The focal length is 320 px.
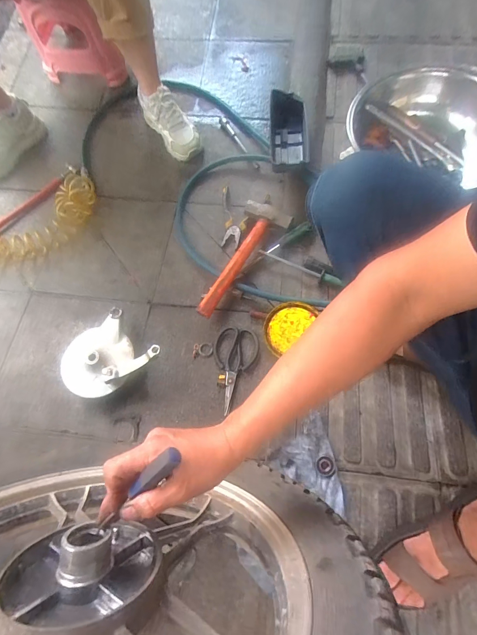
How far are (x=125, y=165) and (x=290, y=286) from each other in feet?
1.90

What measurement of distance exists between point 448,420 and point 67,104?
4.290 ft

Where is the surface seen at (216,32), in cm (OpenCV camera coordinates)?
(-7.0, -89.3, 100.0)

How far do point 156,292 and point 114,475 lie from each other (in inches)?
20.00

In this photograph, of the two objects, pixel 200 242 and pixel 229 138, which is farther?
pixel 229 138

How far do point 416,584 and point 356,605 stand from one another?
330 millimetres

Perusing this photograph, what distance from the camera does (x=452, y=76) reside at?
2.507ft

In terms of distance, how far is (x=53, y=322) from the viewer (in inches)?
29.26

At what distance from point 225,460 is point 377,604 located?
16.3 cm

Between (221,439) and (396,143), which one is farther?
(396,143)

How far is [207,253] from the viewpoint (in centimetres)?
79.0

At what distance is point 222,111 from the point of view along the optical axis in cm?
92.5

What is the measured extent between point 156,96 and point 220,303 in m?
0.55

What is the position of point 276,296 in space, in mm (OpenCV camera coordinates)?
(85, -48, 718)

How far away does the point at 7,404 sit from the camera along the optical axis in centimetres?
67.0

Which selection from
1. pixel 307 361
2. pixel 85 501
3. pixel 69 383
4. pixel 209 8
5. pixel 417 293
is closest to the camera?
pixel 417 293

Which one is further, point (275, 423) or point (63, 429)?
point (63, 429)

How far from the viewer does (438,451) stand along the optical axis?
578 mm

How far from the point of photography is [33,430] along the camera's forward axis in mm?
644

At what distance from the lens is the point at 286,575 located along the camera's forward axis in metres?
0.32

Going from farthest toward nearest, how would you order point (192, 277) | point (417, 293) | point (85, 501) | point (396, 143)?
point (396, 143), point (192, 277), point (85, 501), point (417, 293)

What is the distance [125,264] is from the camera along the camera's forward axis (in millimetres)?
787

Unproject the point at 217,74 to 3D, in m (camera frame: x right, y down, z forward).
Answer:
(-0.063, -0.725, 0.954)
